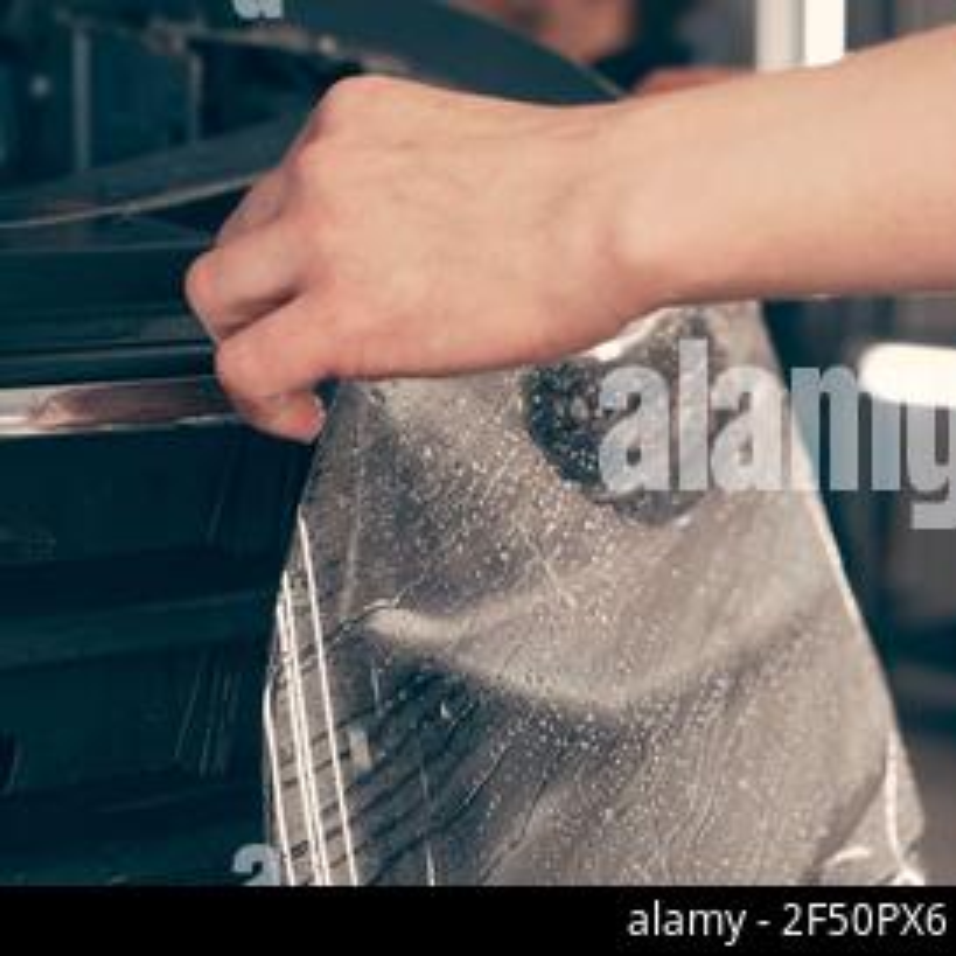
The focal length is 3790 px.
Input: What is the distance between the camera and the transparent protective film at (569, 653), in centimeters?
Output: 112.3 cm
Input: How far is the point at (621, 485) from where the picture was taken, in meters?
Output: 1.141 m
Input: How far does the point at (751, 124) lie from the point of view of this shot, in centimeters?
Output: 97.4 cm
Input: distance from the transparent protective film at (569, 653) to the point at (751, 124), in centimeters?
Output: 21.4 cm
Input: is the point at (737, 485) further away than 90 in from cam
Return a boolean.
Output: False
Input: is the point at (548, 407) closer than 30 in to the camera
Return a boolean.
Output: False
